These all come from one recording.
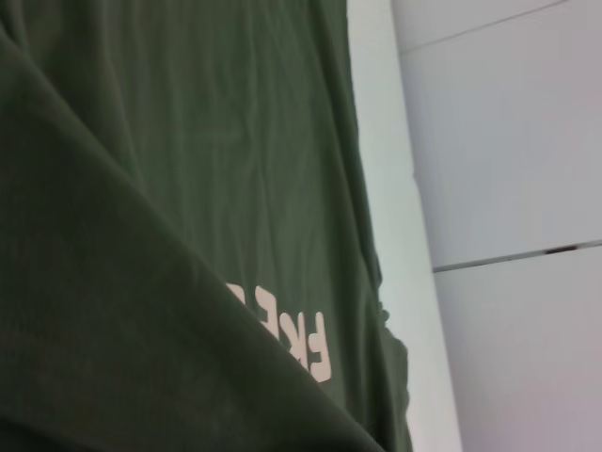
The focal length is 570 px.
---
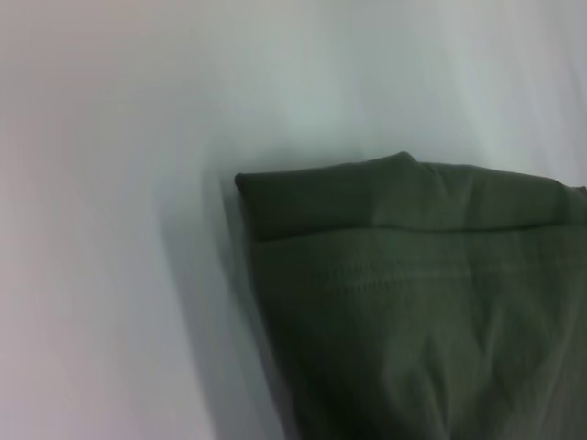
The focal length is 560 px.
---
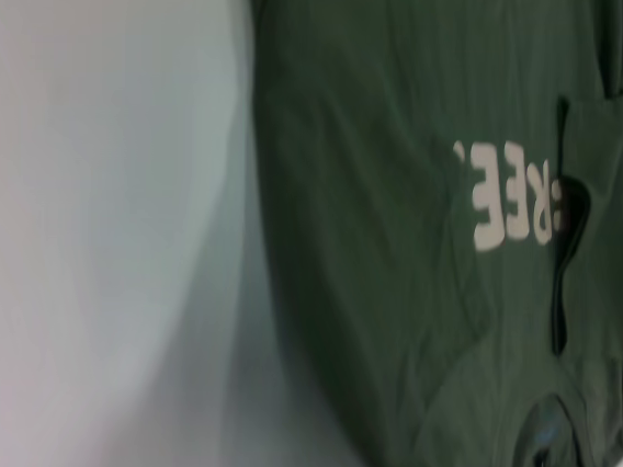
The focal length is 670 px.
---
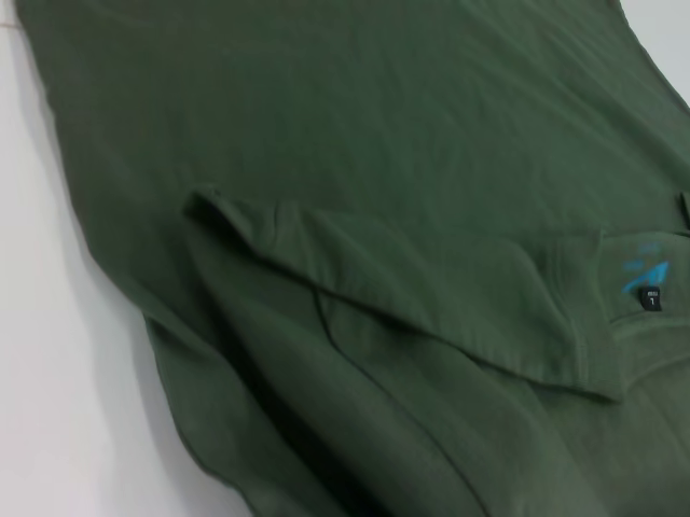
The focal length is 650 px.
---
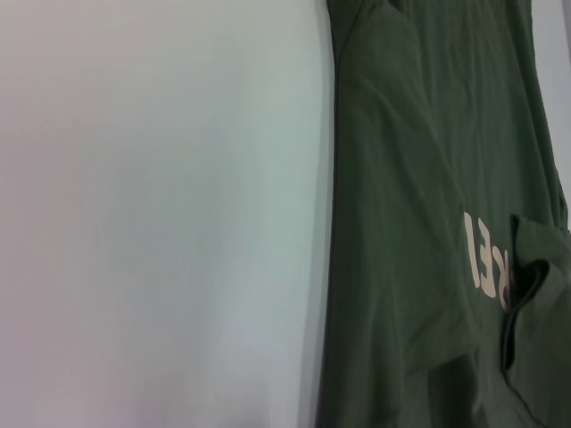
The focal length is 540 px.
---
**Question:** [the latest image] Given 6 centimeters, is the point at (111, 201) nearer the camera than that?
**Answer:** No

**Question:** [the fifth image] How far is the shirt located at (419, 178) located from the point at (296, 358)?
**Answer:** About 12.5 centimeters

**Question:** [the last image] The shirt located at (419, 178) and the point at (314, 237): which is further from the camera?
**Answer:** The shirt located at (419, 178)

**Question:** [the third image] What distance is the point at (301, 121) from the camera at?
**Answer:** About 21.9 centimeters

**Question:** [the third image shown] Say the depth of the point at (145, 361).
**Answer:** About 17.6 centimeters

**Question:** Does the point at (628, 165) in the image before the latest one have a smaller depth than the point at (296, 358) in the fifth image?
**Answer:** No

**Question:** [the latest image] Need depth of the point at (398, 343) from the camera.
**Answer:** About 22.8 centimeters

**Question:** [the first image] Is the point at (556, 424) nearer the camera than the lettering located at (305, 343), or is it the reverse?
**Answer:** The lettering located at (305, 343)

